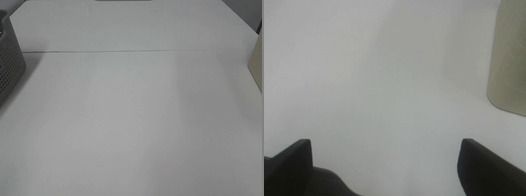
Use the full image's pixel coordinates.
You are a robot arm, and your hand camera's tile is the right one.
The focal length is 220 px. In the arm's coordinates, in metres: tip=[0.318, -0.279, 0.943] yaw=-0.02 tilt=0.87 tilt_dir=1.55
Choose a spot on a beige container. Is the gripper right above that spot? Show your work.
Beige container: at (509, 57)
Going straight down, the gripper lands at: (381, 195)
Error right in the picture: about 0.189 m
Error up in the picture: about 0.182 m
Picture right, in the arm's axes = (cos(yaw), sin(yaw)) = (cos(-0.02), sin(-0.02)) = (1.000, -0.020)
Picture up, in the arm's axes = (-sin(yaw), cos(yaw)) = (0.020, 1.000)
Move = error right * picture right + error up * picture up = 0.189 * (1.000, -0.020) + 0.182 * (0.020, 1.000) = (0.193, 0.178) m
Goal = tip + move = (0.318, -0.279) + (0.193, 0.178) = (0.511, -0.101) m
Distance to move = sqrt(0.193^2 + 0.178^2) = 0.263 m
Lined up (within 0.02 m)? 0.263 >= 0.02, so no
